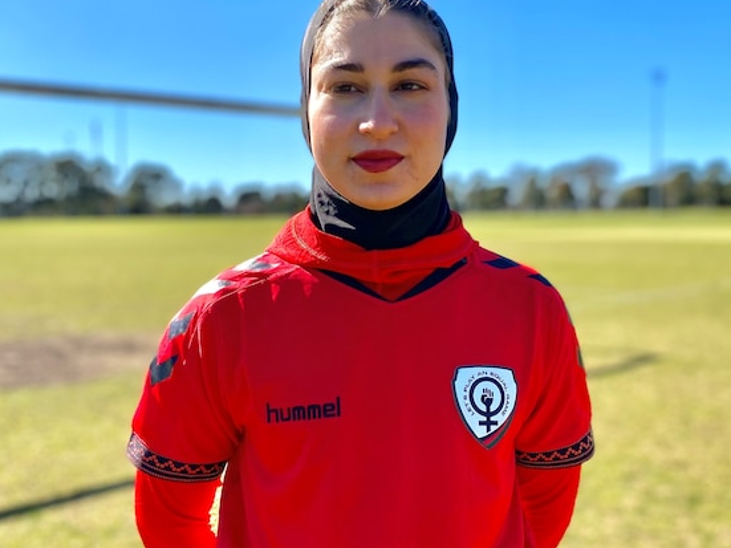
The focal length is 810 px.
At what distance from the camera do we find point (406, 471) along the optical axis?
1.16m

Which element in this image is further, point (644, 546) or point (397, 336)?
point (644, 546)

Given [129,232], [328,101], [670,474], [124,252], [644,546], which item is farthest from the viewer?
[129,232]

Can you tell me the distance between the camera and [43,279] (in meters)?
16.0

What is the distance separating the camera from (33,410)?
5.71 metres

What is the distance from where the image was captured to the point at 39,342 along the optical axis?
858 cm

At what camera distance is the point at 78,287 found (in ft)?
46.6

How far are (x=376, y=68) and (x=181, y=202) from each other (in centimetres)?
4823

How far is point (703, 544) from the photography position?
3317 mm

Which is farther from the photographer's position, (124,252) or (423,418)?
(124,252)

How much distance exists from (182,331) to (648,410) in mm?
4904

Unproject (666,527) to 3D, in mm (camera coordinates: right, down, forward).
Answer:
(1333, 1121, 3508)

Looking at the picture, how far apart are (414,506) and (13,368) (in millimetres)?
6835

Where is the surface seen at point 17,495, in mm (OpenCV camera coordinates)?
(-1705, 1089, 4020)

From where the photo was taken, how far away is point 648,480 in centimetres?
411

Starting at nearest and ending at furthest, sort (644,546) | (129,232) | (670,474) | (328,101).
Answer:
(328,101)
(644,546)
(670,474)
(129,232)

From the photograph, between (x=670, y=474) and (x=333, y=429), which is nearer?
(x=333, y=429)

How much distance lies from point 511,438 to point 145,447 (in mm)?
571

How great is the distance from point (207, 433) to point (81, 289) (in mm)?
13293

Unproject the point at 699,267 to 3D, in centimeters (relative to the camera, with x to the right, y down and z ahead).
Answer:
(726, -15, 1722)

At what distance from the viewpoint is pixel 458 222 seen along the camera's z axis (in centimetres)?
128

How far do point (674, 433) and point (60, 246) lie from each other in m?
28.3

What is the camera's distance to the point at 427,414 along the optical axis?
1.17 meters
